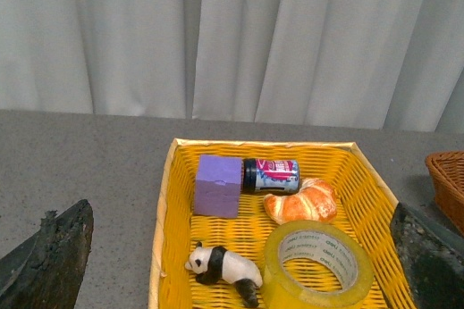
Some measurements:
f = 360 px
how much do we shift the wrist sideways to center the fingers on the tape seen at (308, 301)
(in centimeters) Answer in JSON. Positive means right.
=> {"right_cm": 8.5}
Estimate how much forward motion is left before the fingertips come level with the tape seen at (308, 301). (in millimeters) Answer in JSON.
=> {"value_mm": 134}
